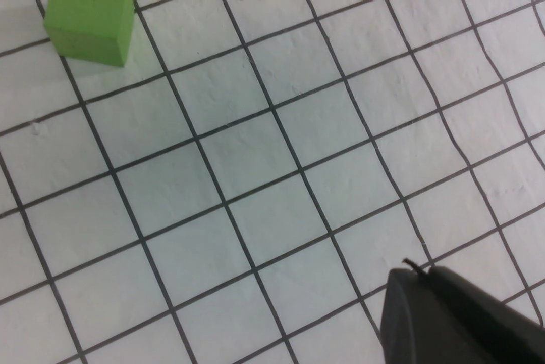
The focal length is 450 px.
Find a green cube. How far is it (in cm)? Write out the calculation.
Location: (89, 30)
Edges: (47, 33), (131, 33)
Size in pixels = 131 - 47 = 84 px
Physical size ≈ 4.1 cm
Depth = focal length · physical size / size in pixels = 450 · 4.1 / 84 = 22.0 cm
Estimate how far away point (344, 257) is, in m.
0.25
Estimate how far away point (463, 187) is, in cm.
26.5
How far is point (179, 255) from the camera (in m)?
0.23
